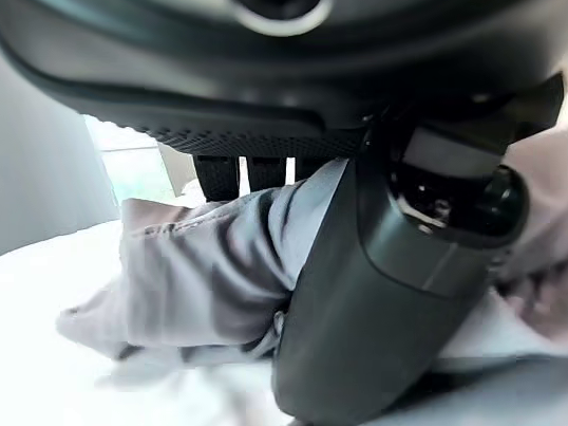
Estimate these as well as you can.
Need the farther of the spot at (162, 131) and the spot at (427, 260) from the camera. The spot at (162, 131) is farther.
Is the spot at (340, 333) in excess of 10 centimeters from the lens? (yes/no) No
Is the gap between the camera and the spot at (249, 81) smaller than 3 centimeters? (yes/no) No
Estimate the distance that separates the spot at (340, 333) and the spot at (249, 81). 6 centimeters
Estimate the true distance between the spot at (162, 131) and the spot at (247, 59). Looks like 3 centimeters.
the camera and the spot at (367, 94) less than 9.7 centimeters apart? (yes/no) Yes
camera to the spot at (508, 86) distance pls About 6 centimeters.
